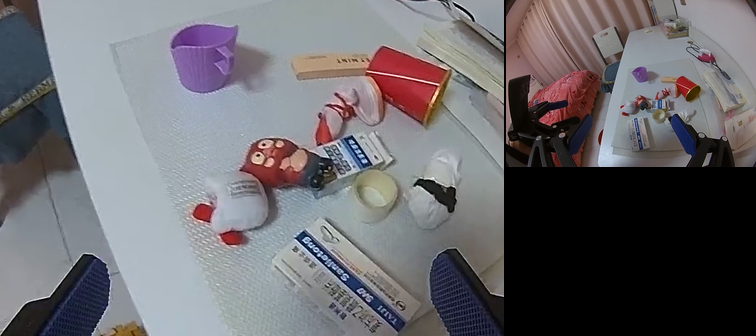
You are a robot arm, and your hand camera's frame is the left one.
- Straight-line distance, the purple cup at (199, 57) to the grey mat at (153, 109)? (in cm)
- 7.6 cm
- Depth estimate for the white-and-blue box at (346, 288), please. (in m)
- 0.281 m
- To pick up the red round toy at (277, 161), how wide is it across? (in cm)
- 3.8 cm
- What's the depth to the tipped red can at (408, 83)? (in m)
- 0.375 m
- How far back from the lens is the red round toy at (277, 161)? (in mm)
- 319 mm
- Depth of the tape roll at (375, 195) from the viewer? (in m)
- 0.339 m
